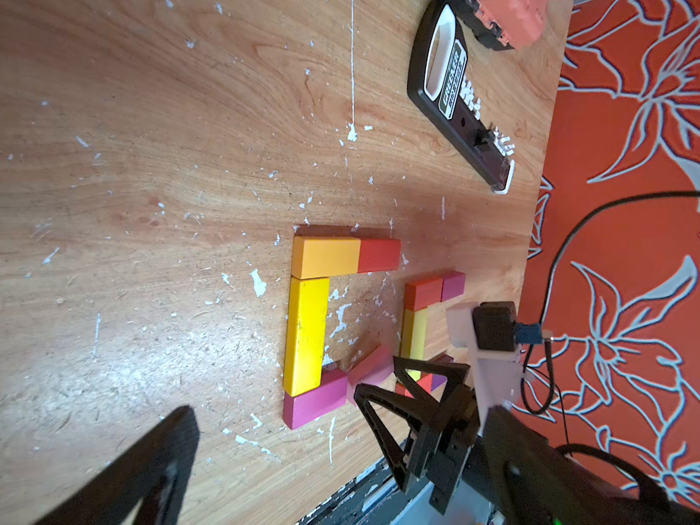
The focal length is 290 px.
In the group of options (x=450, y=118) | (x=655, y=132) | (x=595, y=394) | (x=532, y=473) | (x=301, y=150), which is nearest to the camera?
(x=532, y=473)

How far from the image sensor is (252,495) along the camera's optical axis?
244 mm

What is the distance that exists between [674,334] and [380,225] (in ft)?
2.120

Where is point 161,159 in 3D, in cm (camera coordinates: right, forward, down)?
(-10.4, 15.7, -5.3)

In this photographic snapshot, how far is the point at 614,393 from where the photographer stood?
0.635 m

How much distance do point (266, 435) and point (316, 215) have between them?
17.4cm

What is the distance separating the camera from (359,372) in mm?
298

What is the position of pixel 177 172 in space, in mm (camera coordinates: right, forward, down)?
(-99, 163, -48)

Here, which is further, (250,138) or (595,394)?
(595,394)

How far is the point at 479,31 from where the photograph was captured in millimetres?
333

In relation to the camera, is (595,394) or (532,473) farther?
(595,394)

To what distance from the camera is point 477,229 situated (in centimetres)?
44.9

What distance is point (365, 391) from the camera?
272 mm

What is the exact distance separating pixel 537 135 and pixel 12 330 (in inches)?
27.70

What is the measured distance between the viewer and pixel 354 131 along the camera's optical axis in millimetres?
249

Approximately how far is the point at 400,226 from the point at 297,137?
14.7 cm

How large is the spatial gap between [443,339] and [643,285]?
1.508ft

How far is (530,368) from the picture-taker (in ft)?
2.432

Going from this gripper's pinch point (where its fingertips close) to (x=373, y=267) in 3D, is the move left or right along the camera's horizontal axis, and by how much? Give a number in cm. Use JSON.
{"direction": "right", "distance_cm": 2.5}

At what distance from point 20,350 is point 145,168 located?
0.323 ft

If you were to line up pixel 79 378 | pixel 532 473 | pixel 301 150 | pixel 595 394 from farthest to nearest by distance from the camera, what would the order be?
pixel 595 394
pixel 301 150
pixel 79 378
pixel 532 473

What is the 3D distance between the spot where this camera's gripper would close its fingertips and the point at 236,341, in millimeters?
136

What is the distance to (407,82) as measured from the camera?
28.4 centimetres

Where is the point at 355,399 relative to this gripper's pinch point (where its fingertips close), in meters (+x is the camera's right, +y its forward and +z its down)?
(0.008, 0.186, 0.073)

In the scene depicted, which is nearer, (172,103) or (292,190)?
(172,103)

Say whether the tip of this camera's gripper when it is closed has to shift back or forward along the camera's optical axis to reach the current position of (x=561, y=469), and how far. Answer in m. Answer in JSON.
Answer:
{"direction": "back", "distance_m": 0.027}

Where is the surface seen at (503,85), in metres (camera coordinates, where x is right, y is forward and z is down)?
(0.219, 0.425, -0.238)
